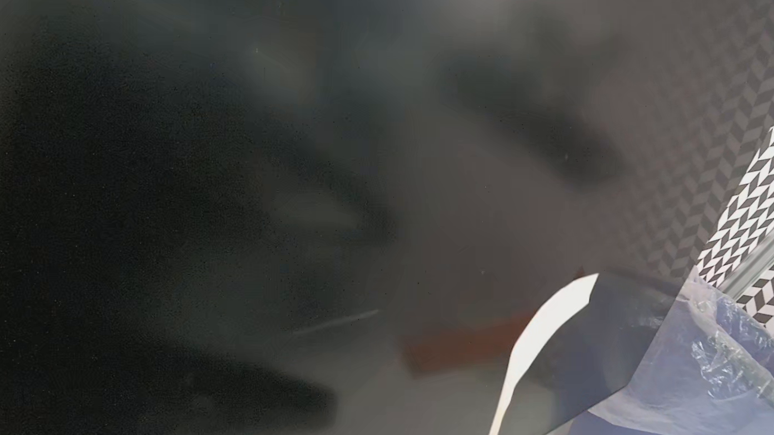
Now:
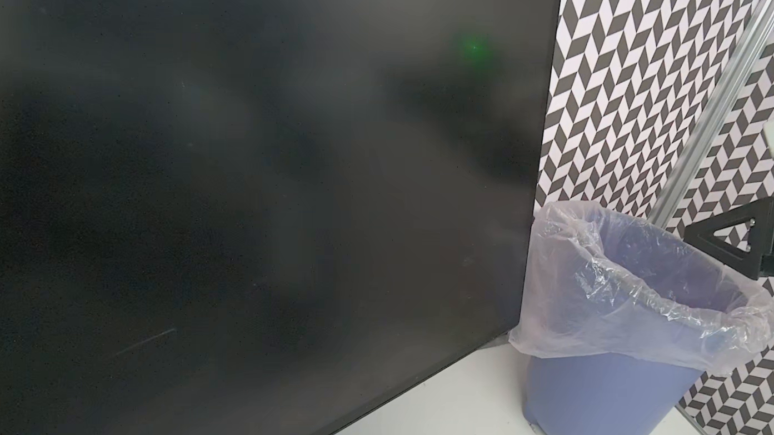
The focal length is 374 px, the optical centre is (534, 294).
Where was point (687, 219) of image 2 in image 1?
[747, 308]
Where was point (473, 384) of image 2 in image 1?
hidden
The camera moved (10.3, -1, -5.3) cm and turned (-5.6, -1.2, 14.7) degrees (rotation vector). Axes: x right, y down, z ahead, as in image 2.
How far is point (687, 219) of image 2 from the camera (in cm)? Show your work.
In image 1: (747, 308)
Lens distortion: small
With the camera's turn undone = (747, 308) rotated by (5.6, 1.2, -14.7) degrees = (751, 215)
Disparity in x = 751 − 687 = 64 px
Pixels from centre = 751 − 534 = 217 px
Depth = (focal length × move right − pixels from centre × move ahead) / disparity = (374 × 10.3 − 217 × (-5.3)) / 64 = (3852.2 − (-1150.1)) / 64 = 5002.3 / 64 = 78.2 cm
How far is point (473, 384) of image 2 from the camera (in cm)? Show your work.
In image 1: hidden, so can't triangulate
Estimated depth ≈ 56.3 cm
